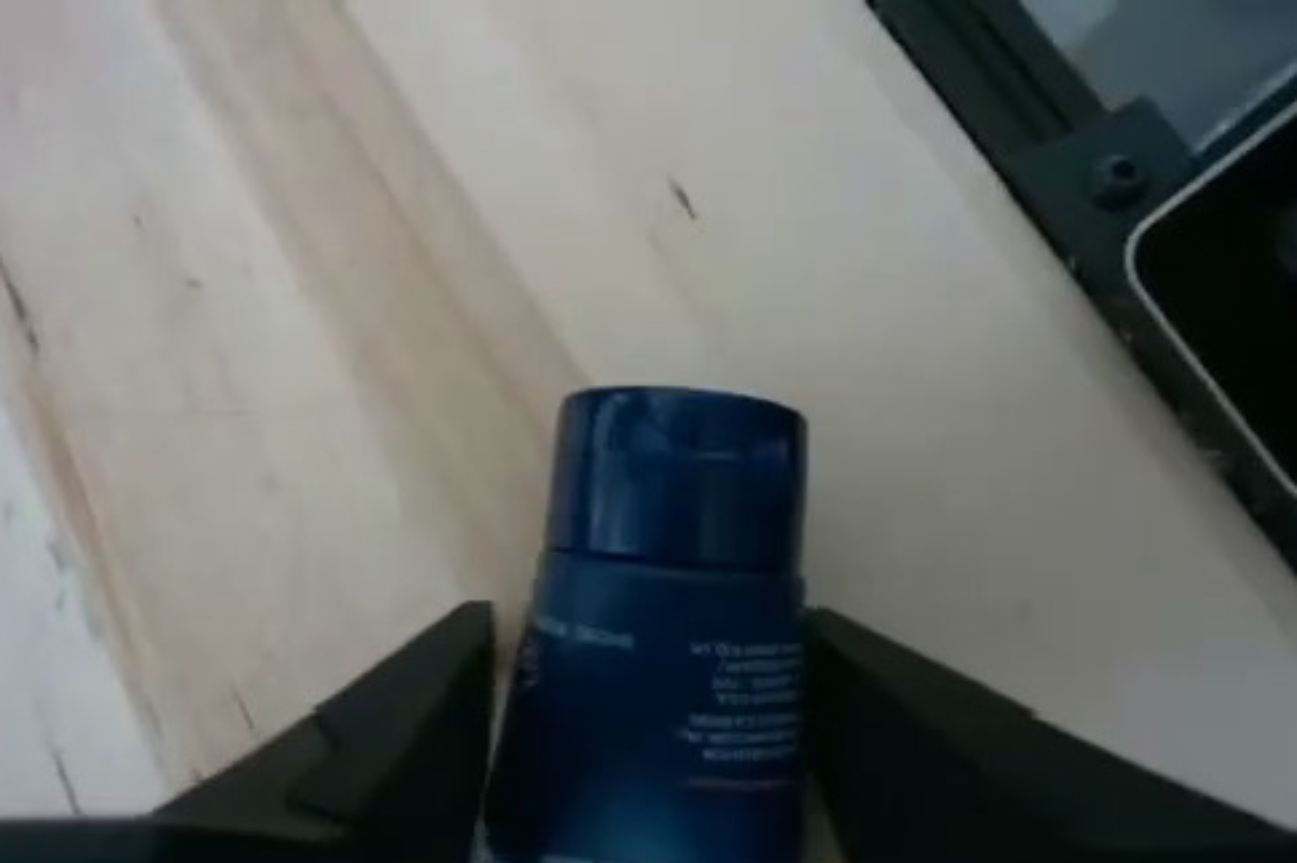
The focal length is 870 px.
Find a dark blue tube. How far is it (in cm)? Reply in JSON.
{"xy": [641, 858], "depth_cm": 8.1}
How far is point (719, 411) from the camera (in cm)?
9.0
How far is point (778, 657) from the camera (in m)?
0.088
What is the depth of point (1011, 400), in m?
0.117
